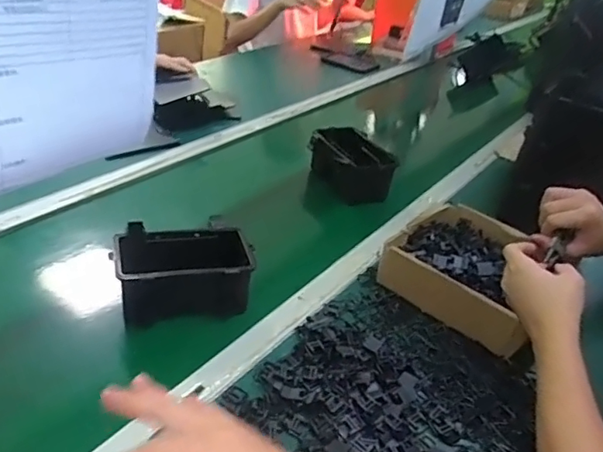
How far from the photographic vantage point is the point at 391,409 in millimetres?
593

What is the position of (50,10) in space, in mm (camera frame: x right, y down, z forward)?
(-136, -117, 295)

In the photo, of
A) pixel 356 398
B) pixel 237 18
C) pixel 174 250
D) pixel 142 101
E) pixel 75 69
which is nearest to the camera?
pixel 75 69

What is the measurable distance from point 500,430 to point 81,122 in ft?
1.748

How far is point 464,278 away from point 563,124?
1.178ft

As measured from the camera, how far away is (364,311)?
0.740 meters

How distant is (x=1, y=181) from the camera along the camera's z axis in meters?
0.314

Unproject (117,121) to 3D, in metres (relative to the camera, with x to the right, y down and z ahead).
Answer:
(-0.126, -0.071, 0.368)

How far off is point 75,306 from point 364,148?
4.271 ft

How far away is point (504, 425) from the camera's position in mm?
607

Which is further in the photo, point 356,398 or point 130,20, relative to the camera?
point 356,398

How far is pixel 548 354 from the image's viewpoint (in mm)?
576

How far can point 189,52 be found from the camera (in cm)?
195.7

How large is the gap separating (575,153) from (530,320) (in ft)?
1.351

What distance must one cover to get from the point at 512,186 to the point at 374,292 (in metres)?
0.481

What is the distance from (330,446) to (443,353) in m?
0.215

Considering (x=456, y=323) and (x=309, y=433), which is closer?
(x=309, y=433)

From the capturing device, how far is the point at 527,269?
0.649m

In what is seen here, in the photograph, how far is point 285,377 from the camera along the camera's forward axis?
60.8 centimetres

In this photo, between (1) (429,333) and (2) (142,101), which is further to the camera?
(1) (429,333)

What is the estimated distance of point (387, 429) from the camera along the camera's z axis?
22.35 inches

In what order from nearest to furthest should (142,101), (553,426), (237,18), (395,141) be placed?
(142,101), (553,426), (237,18), (395,141)

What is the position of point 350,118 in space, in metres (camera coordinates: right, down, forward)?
(0.158, -0.350, 1.836)
